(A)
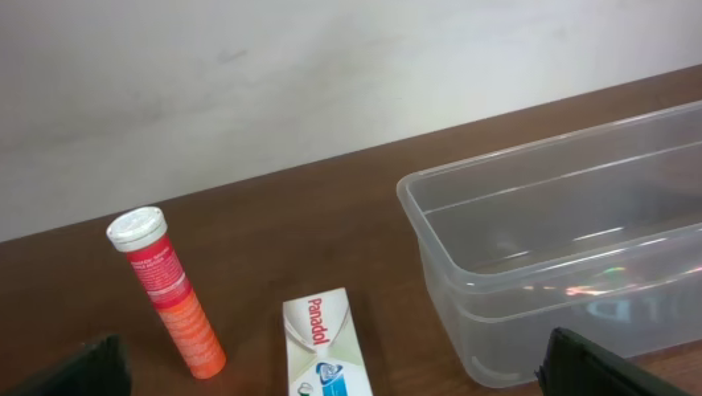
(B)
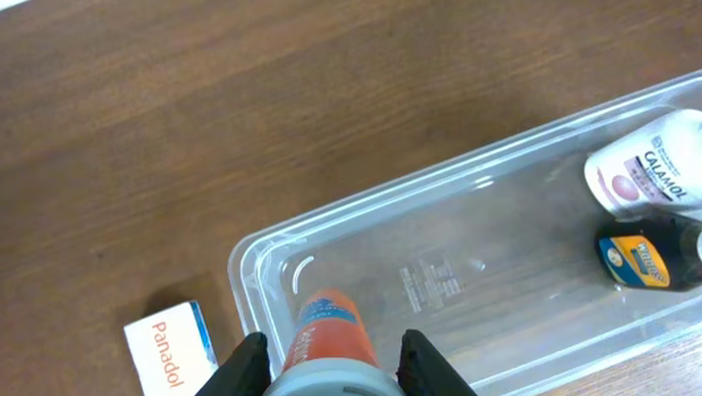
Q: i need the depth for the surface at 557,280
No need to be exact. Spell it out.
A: Thirteen inches.
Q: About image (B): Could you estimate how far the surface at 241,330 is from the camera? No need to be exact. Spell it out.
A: Thirteen inches.
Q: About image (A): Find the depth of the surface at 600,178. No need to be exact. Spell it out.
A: Thirteen inches.
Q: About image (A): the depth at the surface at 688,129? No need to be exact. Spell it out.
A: Thirteen inches.
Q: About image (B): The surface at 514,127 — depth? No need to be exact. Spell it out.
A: Fourteen inches.
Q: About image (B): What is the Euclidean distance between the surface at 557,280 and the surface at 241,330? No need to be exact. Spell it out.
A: Ten inches.
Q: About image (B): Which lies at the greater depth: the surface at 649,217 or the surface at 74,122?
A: The surface at 74,122.
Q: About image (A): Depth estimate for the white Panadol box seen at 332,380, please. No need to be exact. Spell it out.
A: Ten inches.
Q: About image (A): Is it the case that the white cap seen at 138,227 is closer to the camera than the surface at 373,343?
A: Yep.
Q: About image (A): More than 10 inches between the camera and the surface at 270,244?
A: Yep.
